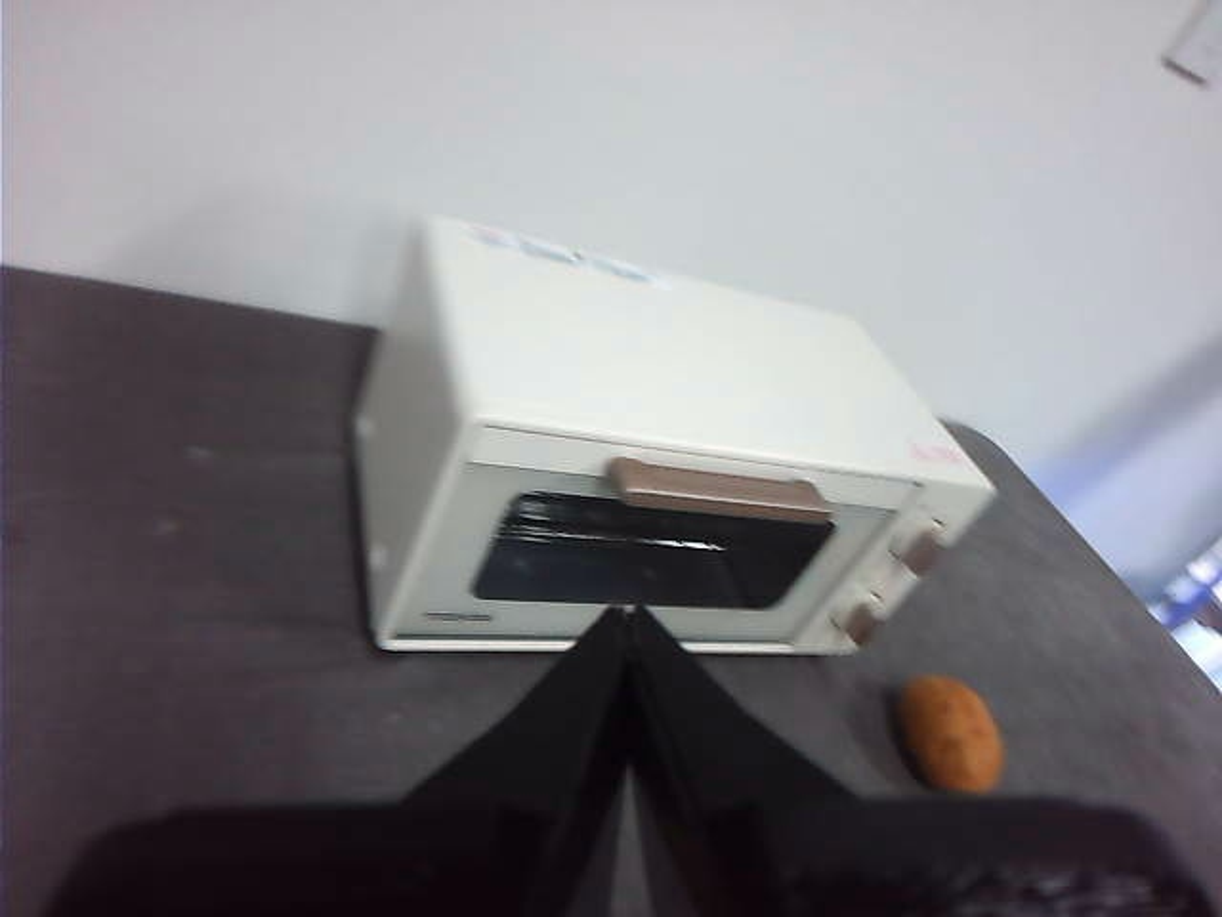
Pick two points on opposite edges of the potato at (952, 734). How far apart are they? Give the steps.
Real size: about 7.7 cm
Endpoints: (892, 734), (1001, 734)
Apparent size = 1001 - 892 = 109 px
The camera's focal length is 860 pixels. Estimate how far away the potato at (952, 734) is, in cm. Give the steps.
Distance from the camera = focal length * real size / apparent size = 860 * 7.7 / 109 = 60.8 cm
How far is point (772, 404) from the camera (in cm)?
52.0
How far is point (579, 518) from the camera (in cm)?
46.9
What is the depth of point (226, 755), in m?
0.443
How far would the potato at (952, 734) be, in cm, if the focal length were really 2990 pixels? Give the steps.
Distance from the camera = focal length * real size / apparent size = 2990 * 7.7 / 109 = 211.2 cm
